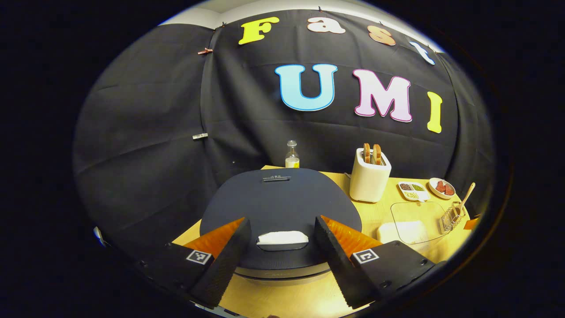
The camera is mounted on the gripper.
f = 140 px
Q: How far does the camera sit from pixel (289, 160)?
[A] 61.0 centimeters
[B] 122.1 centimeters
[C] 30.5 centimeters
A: [A]
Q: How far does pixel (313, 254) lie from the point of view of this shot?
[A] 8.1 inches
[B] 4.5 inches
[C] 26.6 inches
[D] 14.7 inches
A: [B]
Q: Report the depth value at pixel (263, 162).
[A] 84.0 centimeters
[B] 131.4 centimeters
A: [A]
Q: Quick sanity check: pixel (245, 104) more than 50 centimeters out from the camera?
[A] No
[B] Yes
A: [B]
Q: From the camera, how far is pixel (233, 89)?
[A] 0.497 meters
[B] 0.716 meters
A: [B]
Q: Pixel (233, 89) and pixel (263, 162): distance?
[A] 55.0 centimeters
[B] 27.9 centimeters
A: [A]
